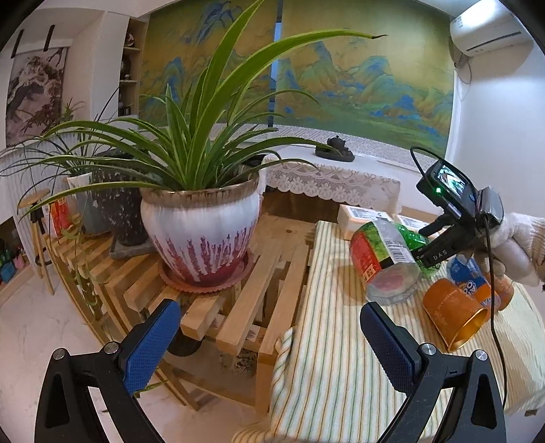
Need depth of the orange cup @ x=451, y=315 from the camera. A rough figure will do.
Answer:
Looks like 18cm.
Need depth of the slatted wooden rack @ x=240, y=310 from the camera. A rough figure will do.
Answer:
Looks like 27cm.
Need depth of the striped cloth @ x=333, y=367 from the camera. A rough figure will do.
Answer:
Looks like 18cm.
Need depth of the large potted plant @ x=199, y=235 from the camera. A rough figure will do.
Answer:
Looks like 23cm.
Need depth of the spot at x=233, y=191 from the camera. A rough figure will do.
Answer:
Looks like 23cm.
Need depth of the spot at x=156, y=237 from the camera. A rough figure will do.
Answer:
Looks like 24cm.
